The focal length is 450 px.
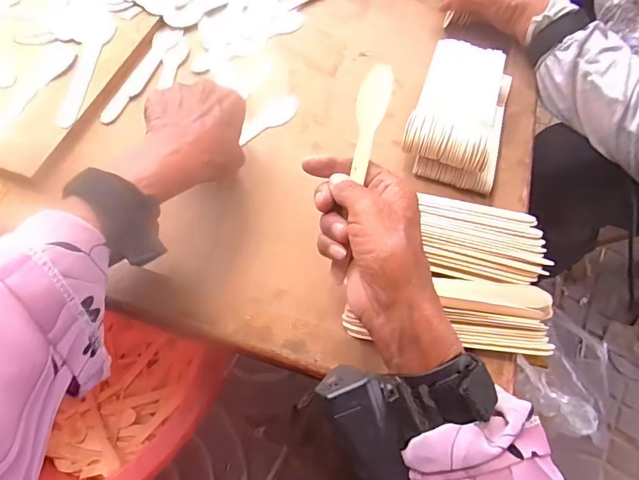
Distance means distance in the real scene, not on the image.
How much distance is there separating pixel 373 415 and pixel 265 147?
0.930 feet

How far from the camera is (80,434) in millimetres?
638

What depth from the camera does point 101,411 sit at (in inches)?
25.74

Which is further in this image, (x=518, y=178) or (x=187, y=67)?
(x=187, y=67)

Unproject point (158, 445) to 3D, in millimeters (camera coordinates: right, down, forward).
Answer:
(-140, 178, 390)

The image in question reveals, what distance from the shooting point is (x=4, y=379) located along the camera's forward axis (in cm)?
20.8

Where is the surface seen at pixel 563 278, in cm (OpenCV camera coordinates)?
(48.2, 7.7, 88.4)

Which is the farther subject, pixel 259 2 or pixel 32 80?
pixel 259 2

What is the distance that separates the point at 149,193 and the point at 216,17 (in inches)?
12.82

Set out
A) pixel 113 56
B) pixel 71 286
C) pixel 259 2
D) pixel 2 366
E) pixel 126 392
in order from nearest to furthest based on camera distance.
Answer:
pixel 2 366 → pixel 71 286 → pixel 113 56 → pixel 259 2 → pixel 126 392

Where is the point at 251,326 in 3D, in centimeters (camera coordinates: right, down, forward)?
(-5.2, 6.6, 34.1)

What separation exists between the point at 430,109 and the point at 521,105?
0.127 m

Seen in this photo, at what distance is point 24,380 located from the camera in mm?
218

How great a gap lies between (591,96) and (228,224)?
37.8 centimetres

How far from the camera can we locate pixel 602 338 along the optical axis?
848 mm

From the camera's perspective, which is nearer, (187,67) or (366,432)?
(366,432)

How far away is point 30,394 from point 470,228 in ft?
1.166

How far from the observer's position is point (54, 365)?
0.241 metres

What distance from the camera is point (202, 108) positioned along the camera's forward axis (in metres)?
0.343

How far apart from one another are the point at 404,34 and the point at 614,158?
267mm

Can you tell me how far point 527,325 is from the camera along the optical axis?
349 mm

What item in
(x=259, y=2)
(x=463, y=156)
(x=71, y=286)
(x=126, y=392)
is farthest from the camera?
(x=126, y=392)

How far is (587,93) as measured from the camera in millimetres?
450
